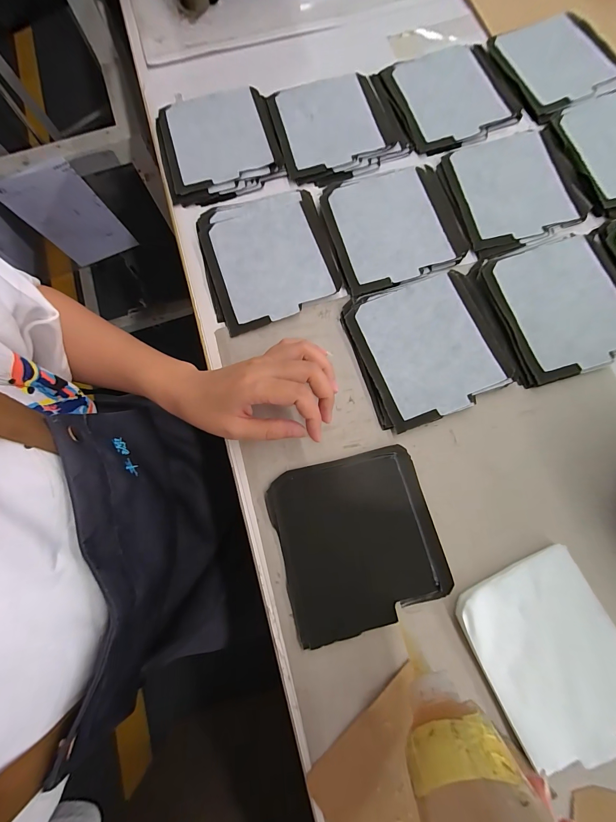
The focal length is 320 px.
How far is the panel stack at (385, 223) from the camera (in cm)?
35.4
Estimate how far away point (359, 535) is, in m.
0.279
